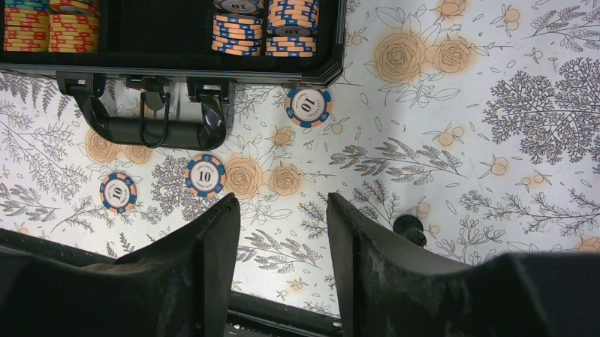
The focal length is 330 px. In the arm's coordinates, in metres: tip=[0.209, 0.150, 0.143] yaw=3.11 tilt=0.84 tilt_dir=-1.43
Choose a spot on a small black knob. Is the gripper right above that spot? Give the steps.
Small black knob: pixel (408, 226)
Going straight down, the gripper lands at: (314, 172)
Gap right in the image ~ 0.078 m
Gap up in the image ~ -0.042 m
Image right, in the arm's axes = (cos(yaw), sin(yaw)) = (cos(3.11), sin(3.11)) = (-1.000, 0.032)
Image up, in the arm's axes = (-sin(yaw), cos(yaw)) = (-0.032, -1.000)
Move = gap right * image right + gap up * image up = 0.078 * (-1.000, 0.032) + (-0.042) * (-0.032, -1.000) = (-0.077, 0.044) m
Goal = tip + move = (0.209, 0.150) + (-0.077, 0.044) = (0.132, 0.194) m
Distance to move = sqrt((-0.077)**2 + 0.044**2) = 0.089 m
Lined up (within 0.02 m)? 0.089 >= 0.02, so no
